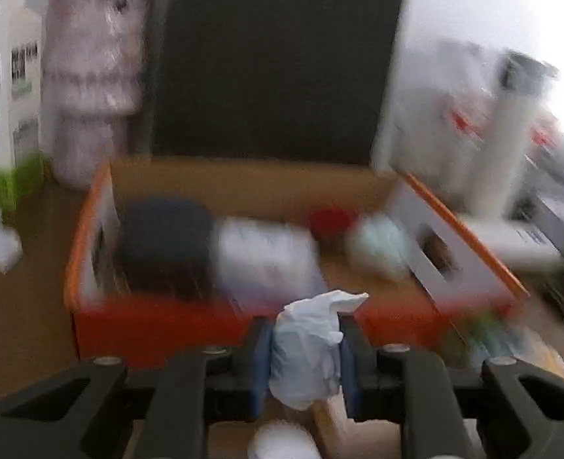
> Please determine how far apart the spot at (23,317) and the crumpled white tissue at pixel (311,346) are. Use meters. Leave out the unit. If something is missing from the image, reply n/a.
0.313
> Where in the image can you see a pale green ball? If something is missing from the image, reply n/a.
(380,248)
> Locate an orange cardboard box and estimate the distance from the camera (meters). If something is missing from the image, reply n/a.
(179,327), 0.291 meters
